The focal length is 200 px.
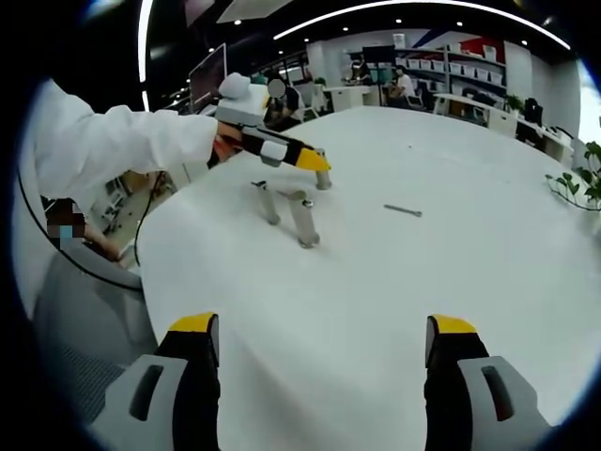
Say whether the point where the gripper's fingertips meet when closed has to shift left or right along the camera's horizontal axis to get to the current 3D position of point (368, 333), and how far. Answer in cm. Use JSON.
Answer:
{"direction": "right", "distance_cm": 4.2}

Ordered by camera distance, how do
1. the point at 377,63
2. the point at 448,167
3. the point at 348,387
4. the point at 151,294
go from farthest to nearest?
the point at 377,63
the point at 448,167
the point at 151,294
the point at 348,387

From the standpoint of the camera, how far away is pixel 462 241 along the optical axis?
18.9 cm

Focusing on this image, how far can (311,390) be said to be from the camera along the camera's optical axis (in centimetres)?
11.6

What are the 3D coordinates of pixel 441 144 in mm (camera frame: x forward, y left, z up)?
(409, -337, 224)

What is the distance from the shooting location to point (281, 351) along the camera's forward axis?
0.472 ft

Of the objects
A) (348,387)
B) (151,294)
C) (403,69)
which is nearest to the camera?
(348,387)

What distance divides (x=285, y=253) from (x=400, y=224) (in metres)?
0.144

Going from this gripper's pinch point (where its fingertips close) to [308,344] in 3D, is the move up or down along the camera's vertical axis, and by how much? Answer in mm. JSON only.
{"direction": "down", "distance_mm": 33}

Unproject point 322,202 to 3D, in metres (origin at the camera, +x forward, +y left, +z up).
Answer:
(0.292, -0.014, 0.040)

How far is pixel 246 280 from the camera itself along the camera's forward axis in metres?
0.208

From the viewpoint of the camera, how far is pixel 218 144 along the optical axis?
243mm

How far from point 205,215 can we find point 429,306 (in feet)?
1.217

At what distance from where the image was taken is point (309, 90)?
2.336 metres

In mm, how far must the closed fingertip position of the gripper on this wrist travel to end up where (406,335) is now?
77

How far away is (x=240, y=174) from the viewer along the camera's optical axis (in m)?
0.444

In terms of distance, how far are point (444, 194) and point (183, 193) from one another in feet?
1.942

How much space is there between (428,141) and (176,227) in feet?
2.069

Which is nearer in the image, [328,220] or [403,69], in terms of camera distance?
[328,220]

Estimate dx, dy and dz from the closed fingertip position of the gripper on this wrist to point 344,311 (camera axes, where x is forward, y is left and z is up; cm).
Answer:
(3.8, -2.3, -1.0)

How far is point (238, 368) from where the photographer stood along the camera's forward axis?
0.134 meters

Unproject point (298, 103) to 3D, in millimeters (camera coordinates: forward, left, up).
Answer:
(2139, 191, 1579)

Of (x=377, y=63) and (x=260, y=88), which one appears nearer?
(x=260, y=88)

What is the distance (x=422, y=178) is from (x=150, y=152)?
423mm

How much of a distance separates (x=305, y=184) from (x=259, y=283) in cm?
20.0

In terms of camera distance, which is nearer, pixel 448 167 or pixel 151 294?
pixel 151 294

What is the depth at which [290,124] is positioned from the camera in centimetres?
221.0
